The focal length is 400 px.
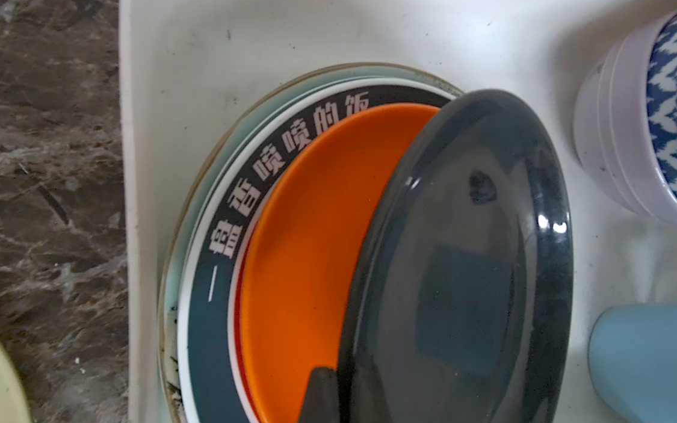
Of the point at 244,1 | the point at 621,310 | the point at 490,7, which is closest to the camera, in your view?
the point at 244,1

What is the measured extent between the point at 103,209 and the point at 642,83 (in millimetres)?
253

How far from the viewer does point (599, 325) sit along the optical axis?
267mm

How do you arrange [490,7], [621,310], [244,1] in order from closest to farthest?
1. [244,1]
2. [490,7]
3. [621,310]

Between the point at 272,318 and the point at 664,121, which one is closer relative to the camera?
the point at 272,318

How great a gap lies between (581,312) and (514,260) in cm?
13.7

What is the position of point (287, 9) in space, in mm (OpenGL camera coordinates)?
(-25, 92, -186)

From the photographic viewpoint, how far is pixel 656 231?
29.7 cm

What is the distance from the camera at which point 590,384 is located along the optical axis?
27.3cm

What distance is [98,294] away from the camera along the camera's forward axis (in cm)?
16.5

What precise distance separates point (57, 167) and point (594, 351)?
0.31m

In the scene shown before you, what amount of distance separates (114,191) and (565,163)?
0.26 metres

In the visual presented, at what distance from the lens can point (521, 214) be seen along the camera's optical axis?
16.5cm

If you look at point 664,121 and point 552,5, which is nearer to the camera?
point 664,121

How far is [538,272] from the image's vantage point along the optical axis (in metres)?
0.18

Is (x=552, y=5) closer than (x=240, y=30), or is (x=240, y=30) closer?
(x=240, y=30)

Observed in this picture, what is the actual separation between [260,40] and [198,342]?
12.4cm

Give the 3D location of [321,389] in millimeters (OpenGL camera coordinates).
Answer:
(-4, -34, -89)

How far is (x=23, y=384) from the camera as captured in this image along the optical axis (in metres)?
0.16

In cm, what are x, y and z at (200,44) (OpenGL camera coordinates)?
(-6.1, 6.9, -17.3)

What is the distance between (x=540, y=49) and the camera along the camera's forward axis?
24.7 centimetres

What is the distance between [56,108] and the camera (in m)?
0.16
